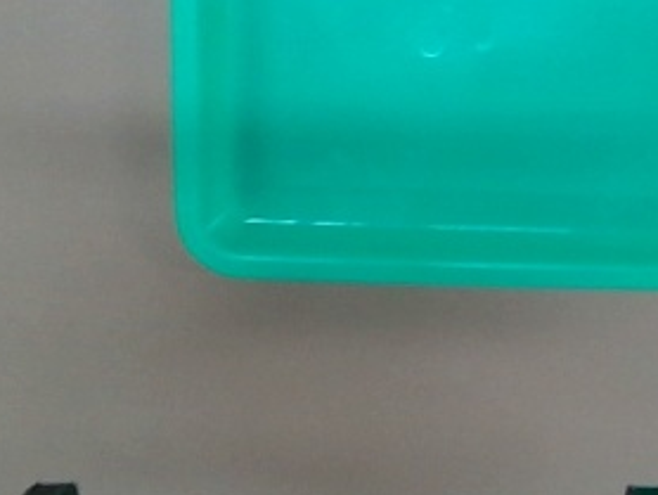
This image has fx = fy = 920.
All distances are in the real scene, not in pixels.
Going straight from pixel column 304, row 460 to pixel column 365, row 211 covers 16.7 cm.
Pixel column 8, row 79 is at a depth of 52.1 cm.
The picture puts pixel column 105, row 195 at a depth of 54.2 cm.
Straight-line distance, pixel column 304, row 320 to pixel column 8, row 79: 21.8 cm.
The camera sees pixel column 365, row 211 at a depth of 53.7 cm.
